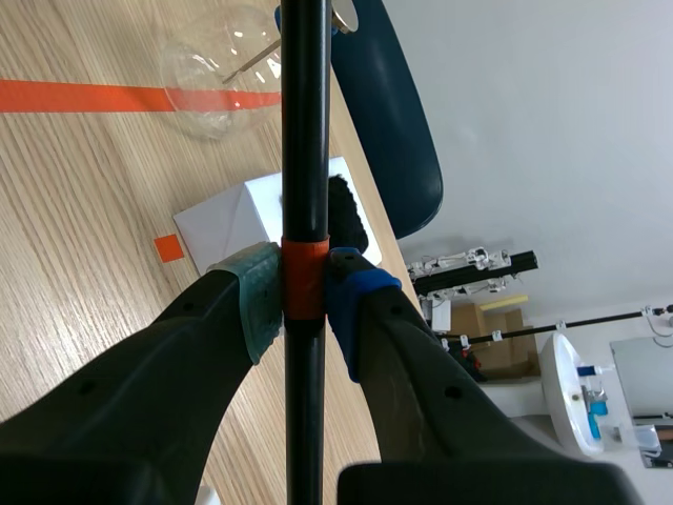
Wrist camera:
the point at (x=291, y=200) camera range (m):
0.112
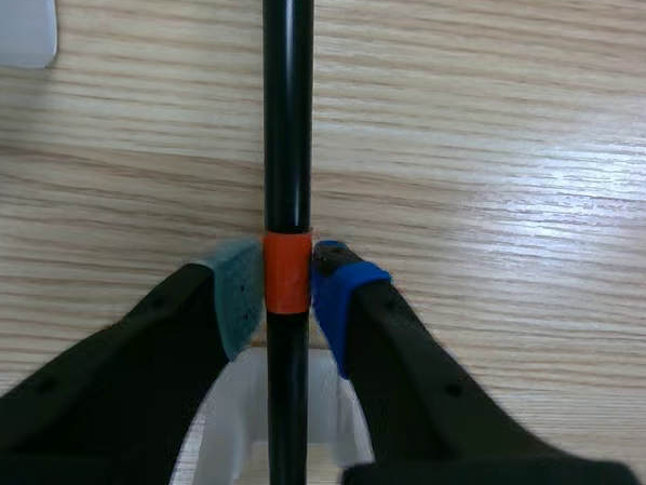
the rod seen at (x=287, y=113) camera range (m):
0.104
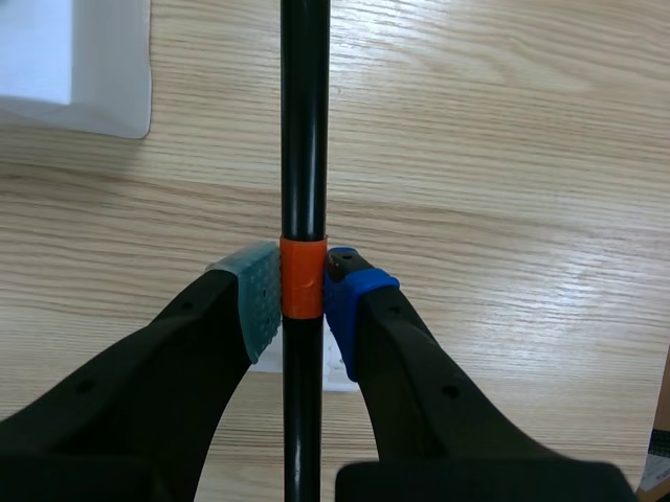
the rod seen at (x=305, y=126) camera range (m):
0.106
